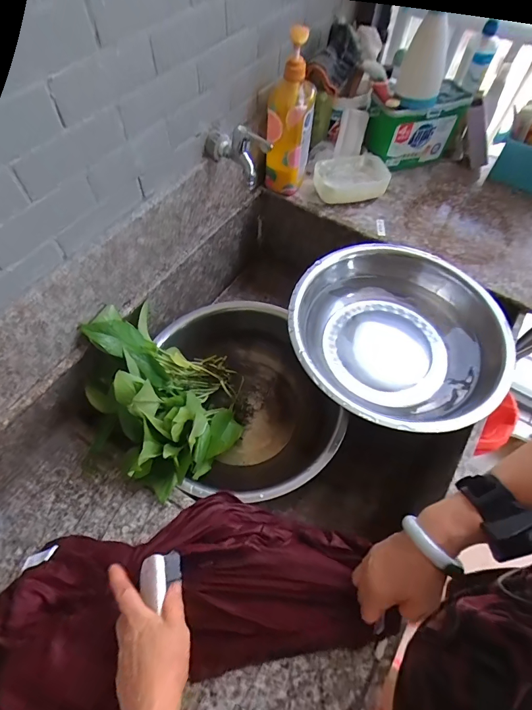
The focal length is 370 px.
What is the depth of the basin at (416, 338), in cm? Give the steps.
Edge pixels: (289, 336), (513, 336)
Real size: about 39.8 cm
Size in pixels = 513 - 289 = 224 px
Distance = focal length * real size / size in pixels = 370 * 39.8 / 224 = 65.7 cm
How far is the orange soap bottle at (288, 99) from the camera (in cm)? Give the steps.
Edge pixels: (302, 25), (281, 195)
Real size: about 31.0 cm
Size in pixels = sqrt((302 - 281)^2 + (195 - 25)^2) = 171 px
Distance = focal length * real size / size in pixels = 370 * 31.0 / 171 = 67.1 cm
